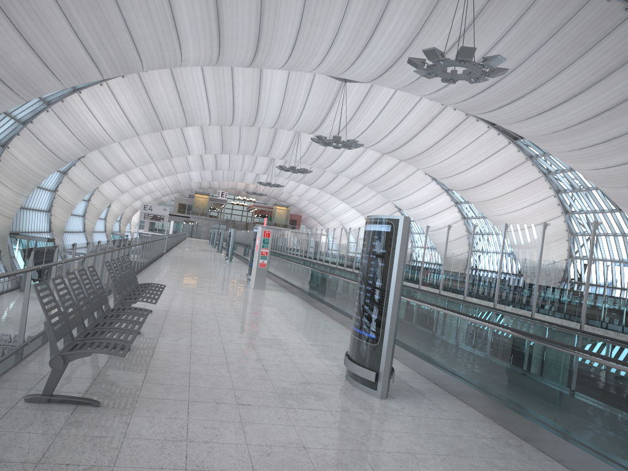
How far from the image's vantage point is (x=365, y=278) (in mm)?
5967

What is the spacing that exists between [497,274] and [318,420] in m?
4.95

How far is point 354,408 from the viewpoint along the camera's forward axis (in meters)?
5.08

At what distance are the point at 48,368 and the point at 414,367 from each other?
14.4 feet

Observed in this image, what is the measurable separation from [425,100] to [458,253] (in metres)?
35.1

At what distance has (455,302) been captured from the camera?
361 inches

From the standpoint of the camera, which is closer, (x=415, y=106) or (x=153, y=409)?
(x=153, y=409)

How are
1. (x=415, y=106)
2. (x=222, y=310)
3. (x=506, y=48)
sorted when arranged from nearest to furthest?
(x=222, y=310)
(x=506, y=48)
(x=415, y=106)

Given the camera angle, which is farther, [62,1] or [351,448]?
[62,1]

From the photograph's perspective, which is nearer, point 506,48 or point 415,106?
point 506,48

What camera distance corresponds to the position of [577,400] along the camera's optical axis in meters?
4.37

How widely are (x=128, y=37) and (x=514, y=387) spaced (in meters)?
25.4

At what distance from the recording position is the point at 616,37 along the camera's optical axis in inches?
1016

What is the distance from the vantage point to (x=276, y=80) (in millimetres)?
41268

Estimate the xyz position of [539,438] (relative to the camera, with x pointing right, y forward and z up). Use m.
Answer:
(1.91, 4.60, -1.72)

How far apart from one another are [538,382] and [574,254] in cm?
261

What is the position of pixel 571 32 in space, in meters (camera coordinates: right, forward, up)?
(12.26, 25.93, 9.66)

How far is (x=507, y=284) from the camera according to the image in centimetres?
822

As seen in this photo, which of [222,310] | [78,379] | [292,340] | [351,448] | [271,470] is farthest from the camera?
[222,310]

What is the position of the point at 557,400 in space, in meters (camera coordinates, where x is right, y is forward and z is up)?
(2.06, 4.60, -1.39)

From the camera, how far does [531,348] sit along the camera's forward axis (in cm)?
503

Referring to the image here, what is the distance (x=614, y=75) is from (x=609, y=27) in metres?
3.15

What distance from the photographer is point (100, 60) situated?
26.7 metres
